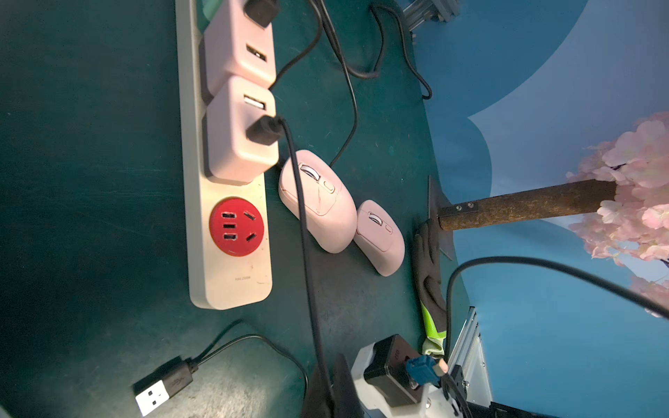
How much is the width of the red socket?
Roughly 3.2 cm.
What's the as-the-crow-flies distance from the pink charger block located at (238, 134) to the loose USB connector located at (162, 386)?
Roughly 13.9 cm.
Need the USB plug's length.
Roughly 1.8 cm.
